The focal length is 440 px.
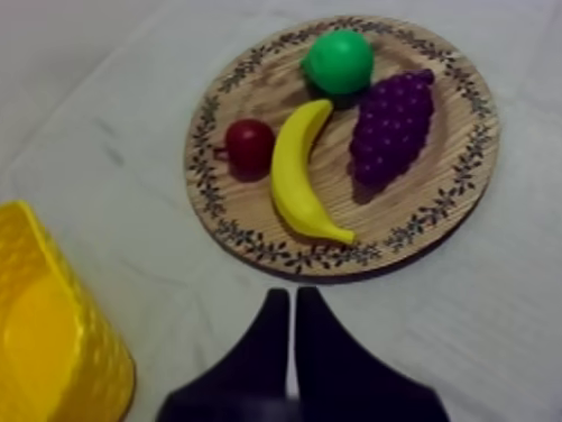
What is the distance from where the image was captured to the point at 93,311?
1.021 feet

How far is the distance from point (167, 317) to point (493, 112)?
37.0 cm

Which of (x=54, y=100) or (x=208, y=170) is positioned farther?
(x=54, y=100)

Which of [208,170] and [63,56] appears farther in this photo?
[63,56]

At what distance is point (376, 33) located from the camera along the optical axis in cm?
47.1

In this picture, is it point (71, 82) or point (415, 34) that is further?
point (71, 82)

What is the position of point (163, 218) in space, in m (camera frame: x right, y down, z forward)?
(-0.123, 0.008, 0.442)

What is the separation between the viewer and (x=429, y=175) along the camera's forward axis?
1.233ft

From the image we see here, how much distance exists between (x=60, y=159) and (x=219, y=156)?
25.3 cm

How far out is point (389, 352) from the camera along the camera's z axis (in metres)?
0.324

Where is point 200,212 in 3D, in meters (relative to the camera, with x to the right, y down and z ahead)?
(-0.079, 0.002, 0.419)

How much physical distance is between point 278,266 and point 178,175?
0.166 metres

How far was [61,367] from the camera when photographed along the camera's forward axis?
389mm

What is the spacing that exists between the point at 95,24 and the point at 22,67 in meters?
0.131

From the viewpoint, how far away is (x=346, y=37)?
405 millimetres

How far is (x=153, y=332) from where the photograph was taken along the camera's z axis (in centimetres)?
38.8

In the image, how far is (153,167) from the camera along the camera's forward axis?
18.87 inches

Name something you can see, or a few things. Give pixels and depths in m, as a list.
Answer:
- basket (15, 327): 0.426 m
